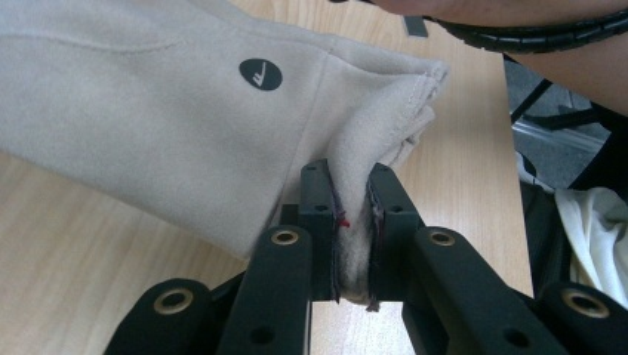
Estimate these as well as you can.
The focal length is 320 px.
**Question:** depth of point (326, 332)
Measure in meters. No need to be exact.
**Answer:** 0.18 meters

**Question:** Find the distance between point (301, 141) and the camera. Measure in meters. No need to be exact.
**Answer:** 0.12 meters

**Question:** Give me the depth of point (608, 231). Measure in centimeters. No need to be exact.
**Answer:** 28 centimeters

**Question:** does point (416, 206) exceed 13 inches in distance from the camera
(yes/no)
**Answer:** no

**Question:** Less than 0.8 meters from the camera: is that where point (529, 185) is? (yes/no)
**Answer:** yes

